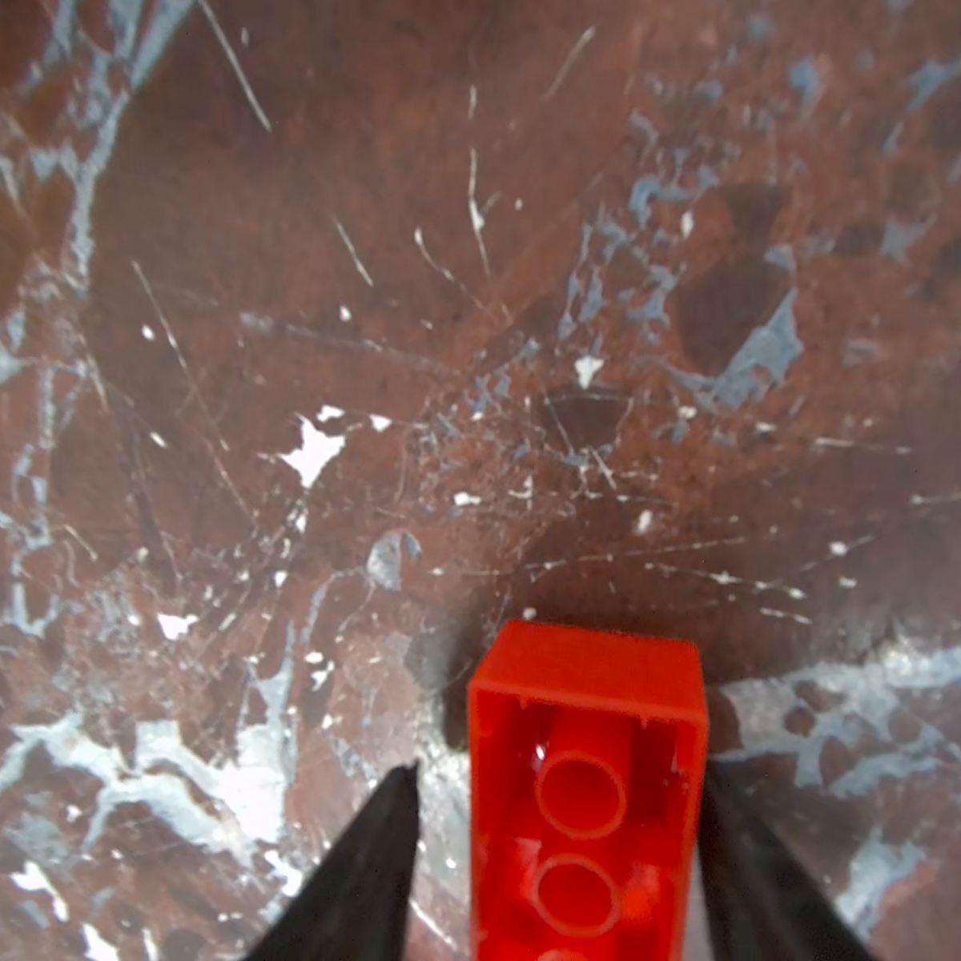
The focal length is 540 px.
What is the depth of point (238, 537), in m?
0.106
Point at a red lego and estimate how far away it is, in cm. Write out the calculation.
Pixel: (589, 715)
Endpoints: (472, 791), (700, 791)
Apparent size = 700 - 472 = 228 px
Real size ≈ 3.2 cm
Depth = focal length · real size / apparent size = 540 · 3.2 / 228 = 7.6 cm
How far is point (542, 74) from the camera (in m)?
0.079
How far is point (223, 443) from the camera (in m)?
0.102
